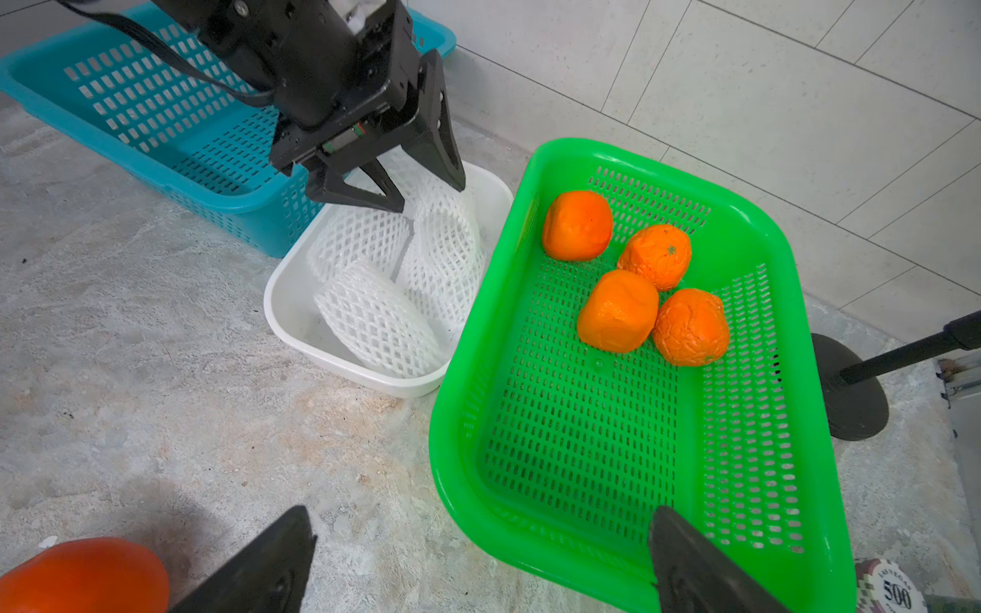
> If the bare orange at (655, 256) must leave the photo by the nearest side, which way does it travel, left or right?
right
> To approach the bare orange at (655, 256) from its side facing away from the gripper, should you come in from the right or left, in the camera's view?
right
